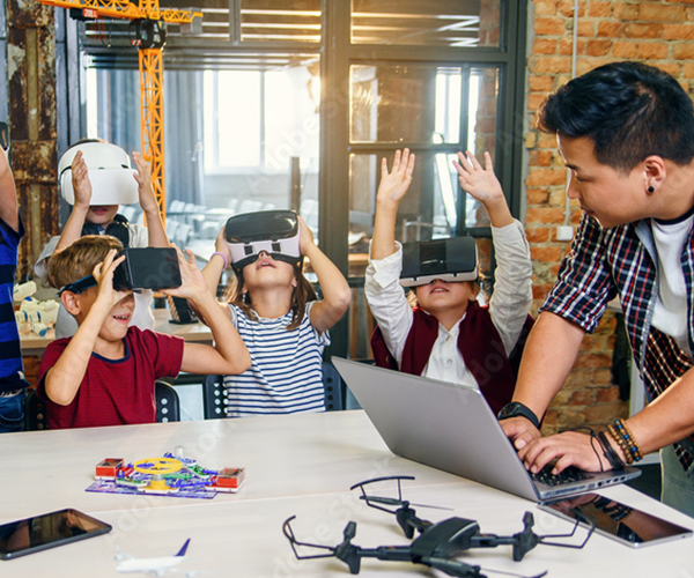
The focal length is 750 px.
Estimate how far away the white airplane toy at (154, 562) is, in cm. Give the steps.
Opposite edges: (116, 569), (187, 552)
True size ≈ 9.6 cm
Apparent size = sqrt((187 - 116)^2 + (569 - 552)^2) = 73 px
Distance from the camera = focal length * true size / apparent size = 750 * 9.6 / 73 = 98.6 cm
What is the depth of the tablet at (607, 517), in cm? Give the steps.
Opposite edges: (541, 505), (691, 533)
True size ≈ 23.3 cm
Apparent size = sqrt((691 - 541)^2 + (533 - 505)^2) = 153 px
Distance from the camera = focal length * true size / apparent size = 750 * 23.3 / 153 = 114.2 cm
